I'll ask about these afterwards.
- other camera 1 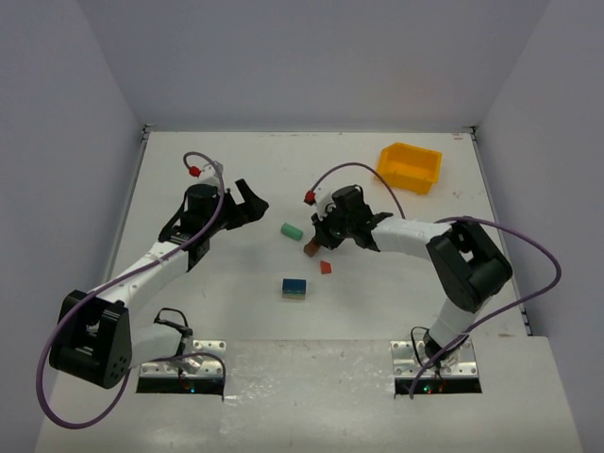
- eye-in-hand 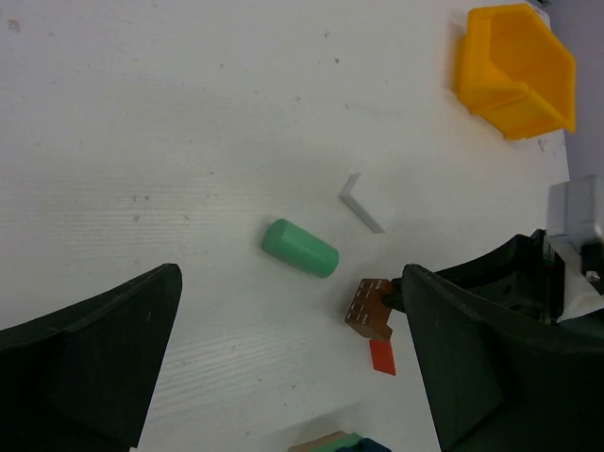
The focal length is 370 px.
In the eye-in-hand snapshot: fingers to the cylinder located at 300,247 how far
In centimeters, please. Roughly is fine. 15 cm
